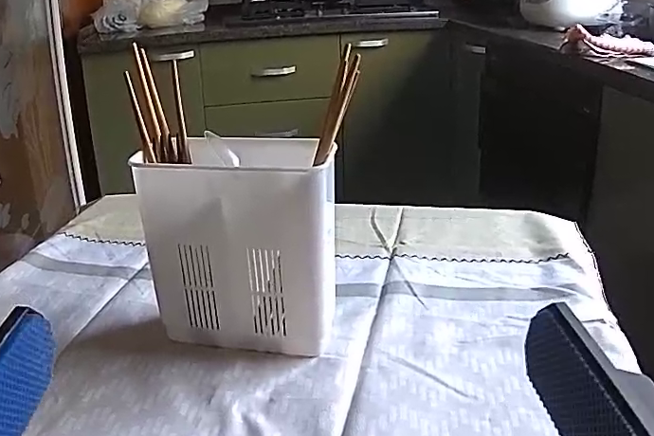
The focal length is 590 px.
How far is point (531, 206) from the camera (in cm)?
148.1
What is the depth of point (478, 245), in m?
0.581
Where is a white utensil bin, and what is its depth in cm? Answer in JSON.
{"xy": [237, 241], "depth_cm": 40.9}
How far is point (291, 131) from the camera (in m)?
2.021
